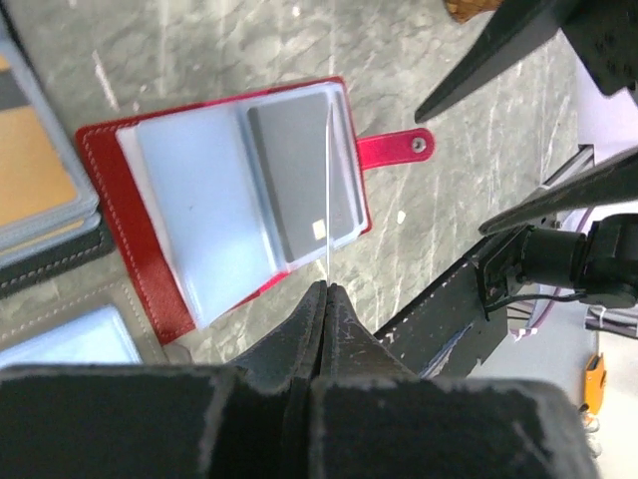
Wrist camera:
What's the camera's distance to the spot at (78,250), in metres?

Around 0.178 m.

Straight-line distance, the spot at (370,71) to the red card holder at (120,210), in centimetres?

Somewhere around 18.8 cm.

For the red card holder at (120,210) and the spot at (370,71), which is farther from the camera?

The spot at (370,71) is the more distant one.

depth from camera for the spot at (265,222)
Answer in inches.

It's about 9.1 in away.

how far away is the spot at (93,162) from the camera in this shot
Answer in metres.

0.182 m, roughly.

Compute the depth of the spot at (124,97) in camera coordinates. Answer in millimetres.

That's 192 mm.

